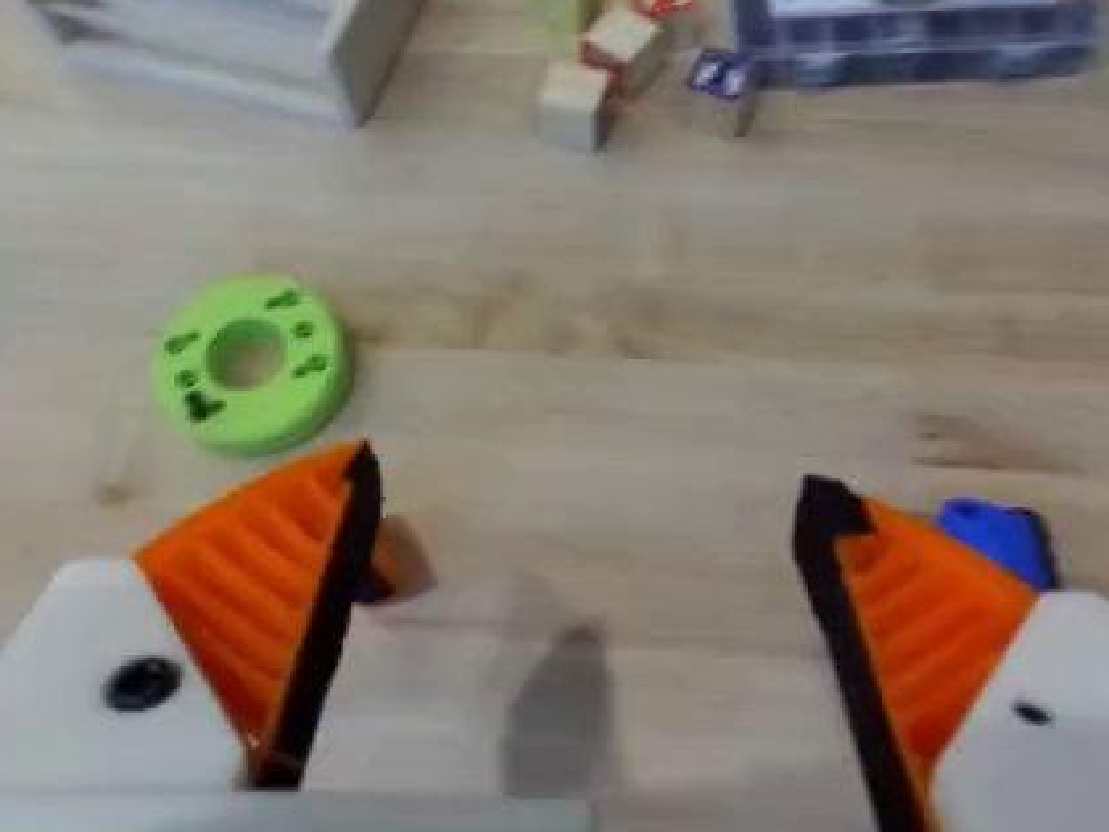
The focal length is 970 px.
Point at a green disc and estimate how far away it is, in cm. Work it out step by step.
Pixel: (252, 368)
Edge pixels: (186, 431), (319, 298)
Span in the image = sqrt((319 - 186)^2 + (431 - 298)^2) = 188 px
Real span ≈ 8.5 cm
Depth = focal length * real span / span in the image = 970 * 8.5 / 188 = 43.9 cm
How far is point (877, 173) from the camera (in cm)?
49.5
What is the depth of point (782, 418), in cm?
44.6
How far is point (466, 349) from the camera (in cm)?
46.6
